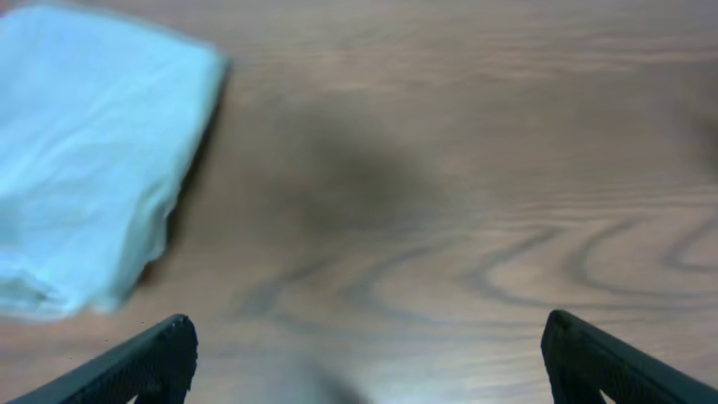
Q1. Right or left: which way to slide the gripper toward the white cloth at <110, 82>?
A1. Left, I think.

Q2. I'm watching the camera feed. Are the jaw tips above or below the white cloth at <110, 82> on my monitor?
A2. The jaw tips appear below the white cloth at <110, 82> in the camera image.

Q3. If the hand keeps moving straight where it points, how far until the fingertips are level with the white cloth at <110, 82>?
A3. 11.0 in forward.

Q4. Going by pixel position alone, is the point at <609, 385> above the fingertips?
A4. No.

